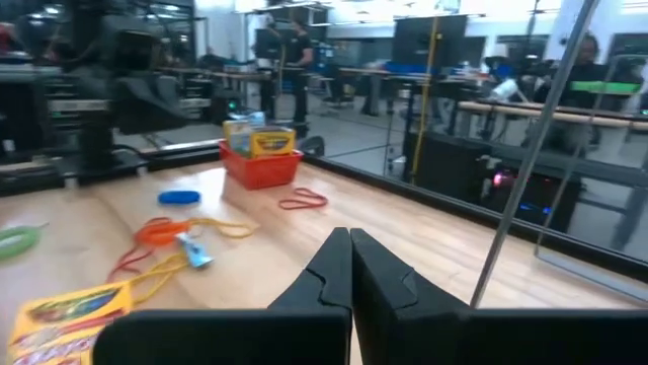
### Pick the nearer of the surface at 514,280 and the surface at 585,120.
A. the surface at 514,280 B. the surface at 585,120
A

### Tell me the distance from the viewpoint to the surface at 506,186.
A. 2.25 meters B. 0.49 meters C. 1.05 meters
A

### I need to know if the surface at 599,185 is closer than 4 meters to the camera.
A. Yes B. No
A

